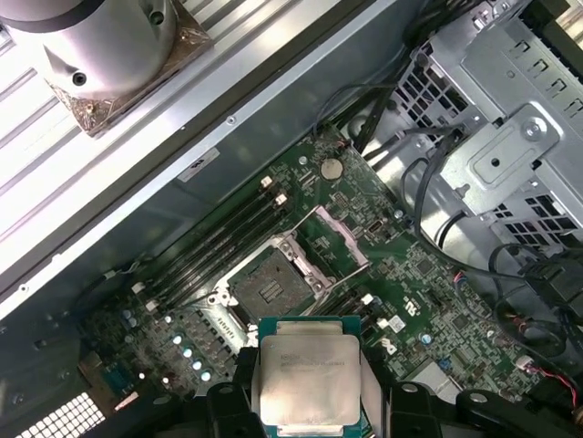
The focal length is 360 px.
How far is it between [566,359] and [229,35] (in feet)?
1.45

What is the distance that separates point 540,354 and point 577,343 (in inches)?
1.84

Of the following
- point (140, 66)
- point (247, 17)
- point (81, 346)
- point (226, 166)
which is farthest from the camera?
point (247, 17)

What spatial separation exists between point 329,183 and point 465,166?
0.12m

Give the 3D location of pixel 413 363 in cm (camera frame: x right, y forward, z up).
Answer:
(11.1, 32.1, -12.5)

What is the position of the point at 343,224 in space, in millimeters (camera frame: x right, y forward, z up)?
(50, 332, -1)

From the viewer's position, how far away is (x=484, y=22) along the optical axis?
24.9 cm

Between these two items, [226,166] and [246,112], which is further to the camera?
[226,166]

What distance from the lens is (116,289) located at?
330 mm

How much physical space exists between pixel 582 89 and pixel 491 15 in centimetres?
8.6

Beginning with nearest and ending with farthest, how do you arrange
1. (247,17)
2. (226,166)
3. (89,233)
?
(89,233), (226,166), (247,17)

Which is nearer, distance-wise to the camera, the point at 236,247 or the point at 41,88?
the point at 236,247

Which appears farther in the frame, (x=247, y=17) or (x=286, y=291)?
(x=247, y=17)

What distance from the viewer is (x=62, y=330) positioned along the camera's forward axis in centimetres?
27.2

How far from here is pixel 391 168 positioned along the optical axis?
349 mm

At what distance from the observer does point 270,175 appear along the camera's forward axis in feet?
1.11

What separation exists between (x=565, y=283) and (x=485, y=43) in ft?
0.59

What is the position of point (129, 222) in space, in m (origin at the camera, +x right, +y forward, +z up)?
(-0.101, 0.228, 0.001)

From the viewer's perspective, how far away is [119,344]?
32.8 cm

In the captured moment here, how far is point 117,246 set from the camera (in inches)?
9.97

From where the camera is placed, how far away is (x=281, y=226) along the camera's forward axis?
1.092ft

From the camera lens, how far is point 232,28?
375 millimetres

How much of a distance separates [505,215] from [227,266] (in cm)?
25.6
